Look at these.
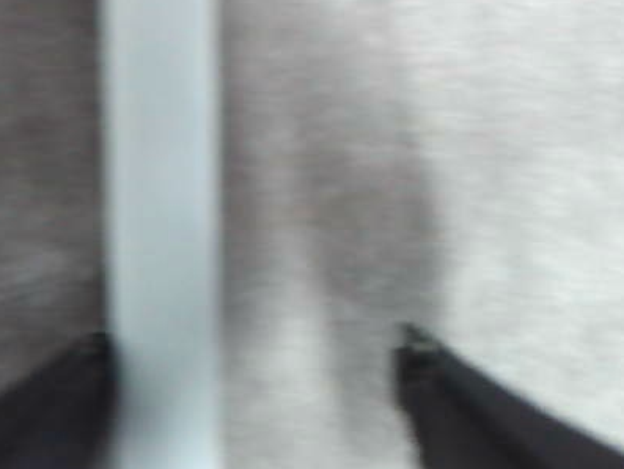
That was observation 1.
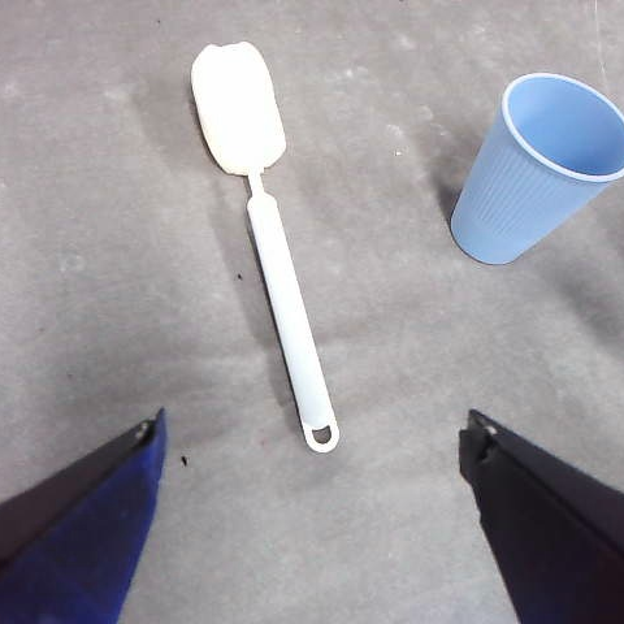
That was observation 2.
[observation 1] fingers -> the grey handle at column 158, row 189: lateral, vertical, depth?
left by 1.6 cm / up by 3.3 cm / back by 0.4 cm

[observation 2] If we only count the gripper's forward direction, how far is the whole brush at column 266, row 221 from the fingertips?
25.2 cm

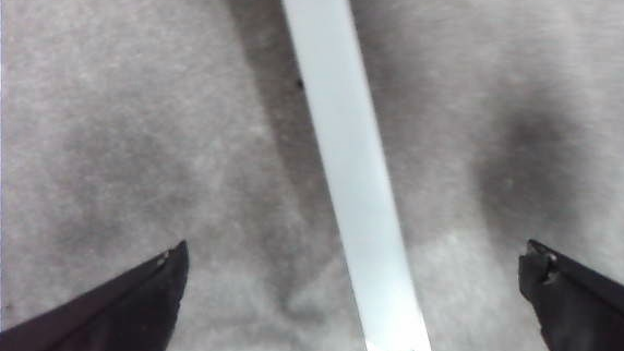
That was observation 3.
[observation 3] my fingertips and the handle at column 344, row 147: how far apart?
3.4 cm

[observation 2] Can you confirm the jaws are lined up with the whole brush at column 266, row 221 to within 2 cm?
nope

